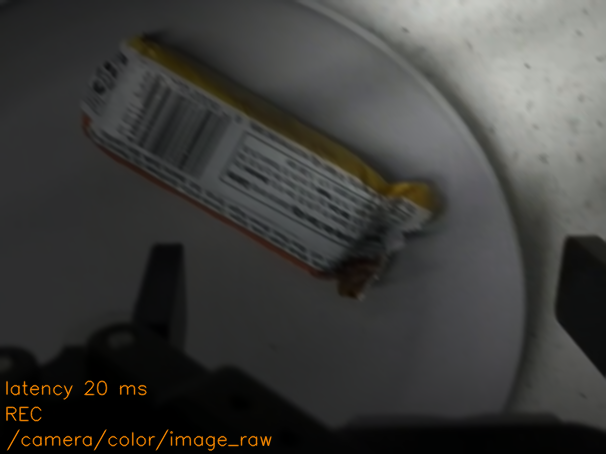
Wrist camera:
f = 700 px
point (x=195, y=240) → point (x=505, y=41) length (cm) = 13.3
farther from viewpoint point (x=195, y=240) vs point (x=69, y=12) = point (x=195, y=240)
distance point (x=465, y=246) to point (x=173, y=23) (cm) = 13.3
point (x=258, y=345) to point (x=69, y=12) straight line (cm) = 14.8
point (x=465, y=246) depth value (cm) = 26.4
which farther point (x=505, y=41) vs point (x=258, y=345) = point (x=258, y=345)
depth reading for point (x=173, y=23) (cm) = 23.4
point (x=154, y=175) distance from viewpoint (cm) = 23.5
